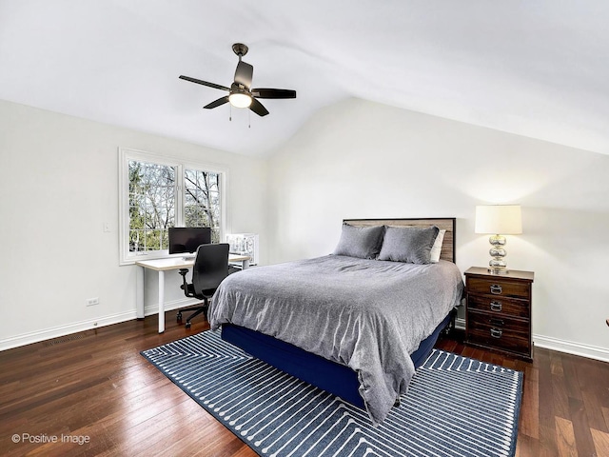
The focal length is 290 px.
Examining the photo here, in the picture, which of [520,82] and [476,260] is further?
[476,260]

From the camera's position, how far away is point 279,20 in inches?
85.1

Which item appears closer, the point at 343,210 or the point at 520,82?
the point at 520,82

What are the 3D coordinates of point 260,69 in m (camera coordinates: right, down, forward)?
(-0.49, -1.77, 3.25)

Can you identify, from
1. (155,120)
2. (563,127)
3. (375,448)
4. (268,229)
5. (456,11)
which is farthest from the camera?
(268,229)

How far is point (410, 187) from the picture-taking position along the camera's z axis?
371 cm

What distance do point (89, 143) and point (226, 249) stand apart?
1.95 metres

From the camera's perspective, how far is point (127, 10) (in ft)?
7.65

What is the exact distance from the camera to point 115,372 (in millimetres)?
2379

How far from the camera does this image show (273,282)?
2258mm

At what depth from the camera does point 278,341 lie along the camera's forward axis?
2123 mm

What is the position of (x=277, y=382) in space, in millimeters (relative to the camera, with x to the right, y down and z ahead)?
(-205, 1160, 2209)

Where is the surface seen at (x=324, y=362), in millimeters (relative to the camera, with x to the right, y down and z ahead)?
(130, 852, 1864)

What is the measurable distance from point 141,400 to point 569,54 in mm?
3042

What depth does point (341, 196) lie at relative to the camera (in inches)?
172

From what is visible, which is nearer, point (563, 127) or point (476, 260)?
point (563, 127)

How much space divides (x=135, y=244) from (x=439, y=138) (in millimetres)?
4004

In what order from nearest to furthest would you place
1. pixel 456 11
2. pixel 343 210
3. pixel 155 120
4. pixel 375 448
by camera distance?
pixel 456 11
pixel 375 448
pixel 155 120
pixel 343 210

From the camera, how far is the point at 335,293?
1.90 m

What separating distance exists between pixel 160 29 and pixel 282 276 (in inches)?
94.0

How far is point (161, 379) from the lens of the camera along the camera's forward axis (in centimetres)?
228

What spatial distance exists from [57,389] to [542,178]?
178 inches

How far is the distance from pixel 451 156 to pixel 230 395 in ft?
10.7
